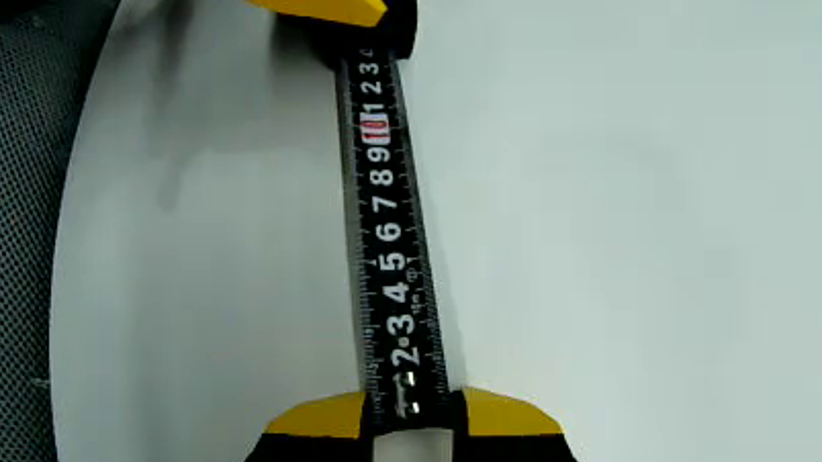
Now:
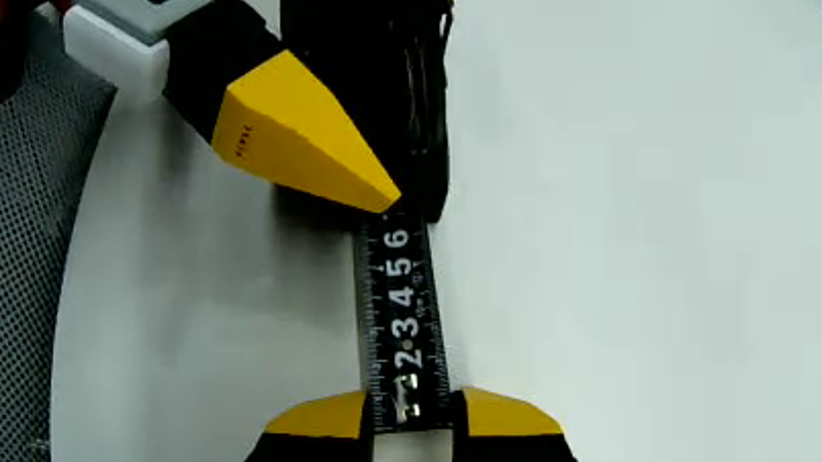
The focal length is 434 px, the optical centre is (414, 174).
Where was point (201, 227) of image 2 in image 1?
[203, 101]
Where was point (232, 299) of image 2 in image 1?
[232, 153]
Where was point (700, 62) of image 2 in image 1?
out of view
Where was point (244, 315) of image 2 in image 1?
[244, 164]
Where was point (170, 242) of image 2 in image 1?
[175, 117]
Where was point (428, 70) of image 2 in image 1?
out of view
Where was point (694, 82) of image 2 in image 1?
out of view
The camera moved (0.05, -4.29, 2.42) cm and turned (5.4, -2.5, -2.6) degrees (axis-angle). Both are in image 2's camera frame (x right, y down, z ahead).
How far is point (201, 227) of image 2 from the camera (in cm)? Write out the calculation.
In image 1: (203, 101)
Lens distortion: too large to triangulate
Depth: about 16.5 cm
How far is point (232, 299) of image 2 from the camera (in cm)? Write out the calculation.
In image 1: (232, 153)
Lens distortion: too large to triangulate
Depth: about 14.9 cm
